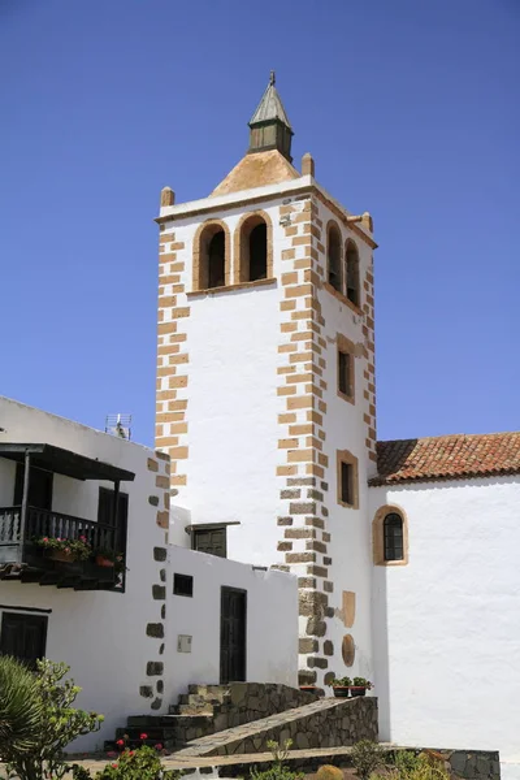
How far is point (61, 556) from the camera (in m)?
15.695
